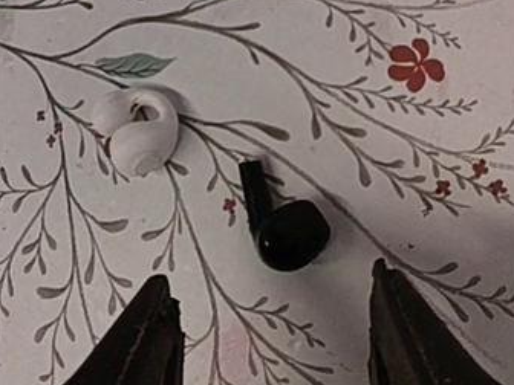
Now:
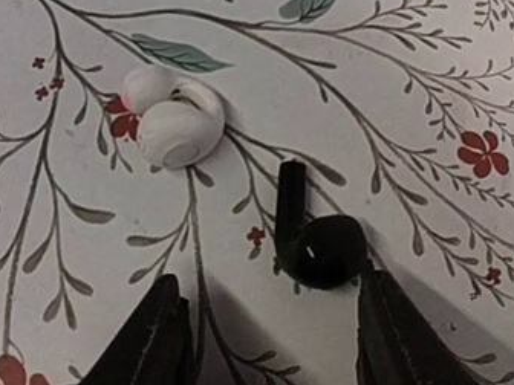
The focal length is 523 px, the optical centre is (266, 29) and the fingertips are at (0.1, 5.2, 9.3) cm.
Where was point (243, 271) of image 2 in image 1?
[227, 237]
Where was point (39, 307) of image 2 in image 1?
[103, 306]
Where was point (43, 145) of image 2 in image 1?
[66, 183]
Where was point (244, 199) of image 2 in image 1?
[213, 177]
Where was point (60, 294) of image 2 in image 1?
[113, 292]
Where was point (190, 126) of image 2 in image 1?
[143, 142]
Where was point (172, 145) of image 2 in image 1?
[135, 163]
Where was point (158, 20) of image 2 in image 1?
[110, 39]
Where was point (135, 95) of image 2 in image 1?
[102, 126]
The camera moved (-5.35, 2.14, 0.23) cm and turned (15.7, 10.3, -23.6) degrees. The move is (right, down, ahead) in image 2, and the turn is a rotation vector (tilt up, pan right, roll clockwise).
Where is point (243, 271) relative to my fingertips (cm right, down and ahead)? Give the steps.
In image 1: (227, 237)
Lens distortion: large, but it mostly cancels out here
Without the rotation = (227, 237) rotated by (-15.7, -10.3, 23.6) degrees = (-15, 376)
Disparity in x = -15 - 243 = -258 px
Pixels from centre = -15 - 266 = -281 px
Depth = (focal length · move right - pixels from centre · move ahead) / disparity = (523 · (-5.35) - (-281) · 0.23) / (-258) = (-2798.05 - (-64.63)) / (-258) = -2733.42 / (-258) = 10.6 cm
Right of the camera ≈ -0.5 cm
Down from the camera ≈ 5.3 cm
From the fingertips = (right, down, depth) - fingertips = (-0.5, 5.3, 10.6) - (0.1, 5.2, 9.3) = (-0.6, 0.1, 1.3) cm
Is that point where the fingertips would close? maybe
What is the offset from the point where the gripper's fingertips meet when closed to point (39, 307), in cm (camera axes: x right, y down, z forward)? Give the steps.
In image 1: (103, 306)
Lens distortion: too large to triangulate
Depth ≈ 9.3 cm
Right of the camera ≈ -4.8 cm
Down from the camera ≈ 5.9 cm
From the fingertips = (right, down, depth) - fingertips = (-4.8, 5.9, 9.3) - (0.1, 5.2, 9.3) = (-4.9, 0.7, 0.0) cm
Is that point where the fingertips would close? maybe
